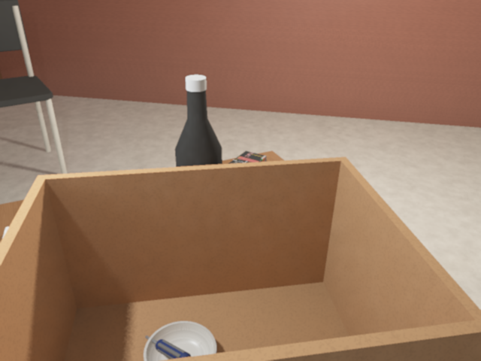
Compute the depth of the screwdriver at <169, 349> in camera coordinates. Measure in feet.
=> 1.6 ft
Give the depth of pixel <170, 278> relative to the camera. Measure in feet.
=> 2.0 ft
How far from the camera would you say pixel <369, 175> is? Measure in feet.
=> 7.5 ft
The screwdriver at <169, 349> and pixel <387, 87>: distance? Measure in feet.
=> 9.3 ft
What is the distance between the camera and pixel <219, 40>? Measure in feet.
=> 9.8 ft
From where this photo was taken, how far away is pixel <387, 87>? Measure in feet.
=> 9.6 ft
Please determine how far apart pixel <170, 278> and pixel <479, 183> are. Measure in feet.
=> 7.0 ft
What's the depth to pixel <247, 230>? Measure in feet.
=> 1.9 ft
